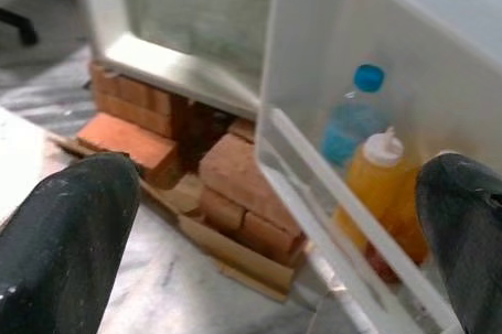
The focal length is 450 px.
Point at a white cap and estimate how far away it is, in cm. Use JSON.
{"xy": [382, 148], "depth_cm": 46.8}
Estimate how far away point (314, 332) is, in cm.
82.8
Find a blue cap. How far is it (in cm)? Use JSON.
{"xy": [370, 76], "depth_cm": 46.1}
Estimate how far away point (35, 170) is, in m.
1.02
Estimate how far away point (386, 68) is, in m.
0.46
